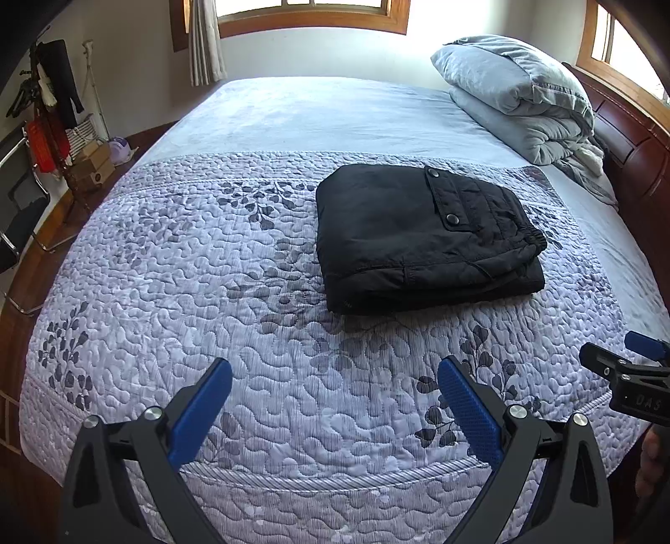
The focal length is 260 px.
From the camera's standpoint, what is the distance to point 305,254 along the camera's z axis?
36.5 centimetres

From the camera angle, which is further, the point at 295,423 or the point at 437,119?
the point at 437,119

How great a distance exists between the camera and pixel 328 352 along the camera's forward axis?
11.01 inches

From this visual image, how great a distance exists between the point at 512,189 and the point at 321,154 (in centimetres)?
52.8

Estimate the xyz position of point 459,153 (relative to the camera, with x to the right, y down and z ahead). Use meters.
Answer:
(0.386, -0.401, 0.652)

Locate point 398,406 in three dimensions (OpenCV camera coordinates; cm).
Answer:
(6.9, 13.1, 24.8)

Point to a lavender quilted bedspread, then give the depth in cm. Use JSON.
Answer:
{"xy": [209, 293], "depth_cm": 31.3}

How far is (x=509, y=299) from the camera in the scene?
1.074ft

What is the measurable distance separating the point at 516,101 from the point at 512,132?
0.140 meters

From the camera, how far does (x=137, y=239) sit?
0.368 metres

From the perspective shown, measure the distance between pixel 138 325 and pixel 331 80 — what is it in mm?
1401

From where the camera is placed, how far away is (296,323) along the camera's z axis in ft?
0.975

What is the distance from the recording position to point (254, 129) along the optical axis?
2.235ft

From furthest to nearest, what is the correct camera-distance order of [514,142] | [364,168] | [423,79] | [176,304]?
[423,79] → [514,142] → [364,168] → [176,304]

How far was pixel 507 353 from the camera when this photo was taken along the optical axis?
28.3 cm

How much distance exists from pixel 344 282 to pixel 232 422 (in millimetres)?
189

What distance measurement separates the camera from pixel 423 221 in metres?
0.316

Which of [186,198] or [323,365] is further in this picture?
[186,198]
